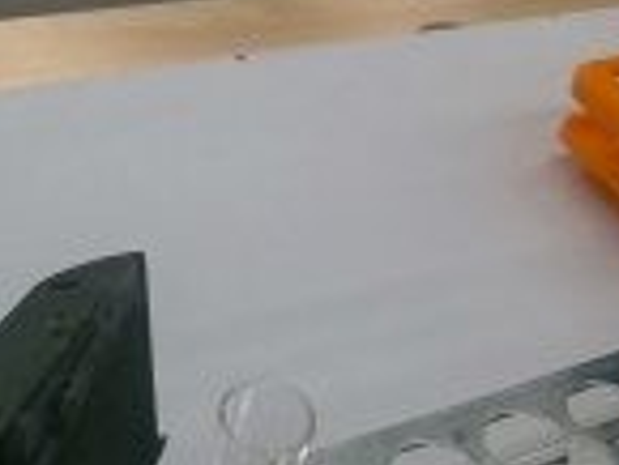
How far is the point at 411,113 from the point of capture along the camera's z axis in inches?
17.24

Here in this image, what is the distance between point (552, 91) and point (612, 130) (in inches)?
4.00

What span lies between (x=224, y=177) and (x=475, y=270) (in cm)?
10.8

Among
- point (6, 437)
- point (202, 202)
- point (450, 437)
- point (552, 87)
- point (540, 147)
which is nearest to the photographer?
point (6, 437)

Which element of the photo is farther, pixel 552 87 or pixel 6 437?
pixel 552 87

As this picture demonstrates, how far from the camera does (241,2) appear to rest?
0.554 meters

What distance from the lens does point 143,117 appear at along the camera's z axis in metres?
0.408

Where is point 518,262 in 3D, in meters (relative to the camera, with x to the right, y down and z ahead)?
(0.082, 0.012, 0.358)

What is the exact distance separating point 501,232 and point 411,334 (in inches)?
2.98

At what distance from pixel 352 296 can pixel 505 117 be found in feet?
0.520

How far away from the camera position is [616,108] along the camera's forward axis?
371mm

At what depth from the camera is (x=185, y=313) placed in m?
0.315

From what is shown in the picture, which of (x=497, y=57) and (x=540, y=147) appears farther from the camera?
(x=497, y=57)

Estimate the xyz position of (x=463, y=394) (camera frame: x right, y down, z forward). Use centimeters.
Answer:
(5.1, 5.3, 30.0)

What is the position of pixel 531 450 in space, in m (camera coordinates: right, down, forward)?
(0.047, 0.046, 0.190)

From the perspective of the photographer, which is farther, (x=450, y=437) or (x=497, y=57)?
(x=497, y=57)

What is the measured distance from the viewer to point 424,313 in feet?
1.078

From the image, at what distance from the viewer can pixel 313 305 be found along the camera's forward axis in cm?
32.6

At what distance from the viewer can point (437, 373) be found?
0.307 m

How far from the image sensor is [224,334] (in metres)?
0.310

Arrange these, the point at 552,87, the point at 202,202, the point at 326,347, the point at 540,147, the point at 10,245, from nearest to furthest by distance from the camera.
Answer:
1. the point at 326,347
2. the point at 10,245
3. the point at 202,202
4. the point at 540,147
5. the point at 552,87

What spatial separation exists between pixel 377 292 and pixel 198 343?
0.070 m

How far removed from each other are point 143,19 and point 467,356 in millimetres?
299
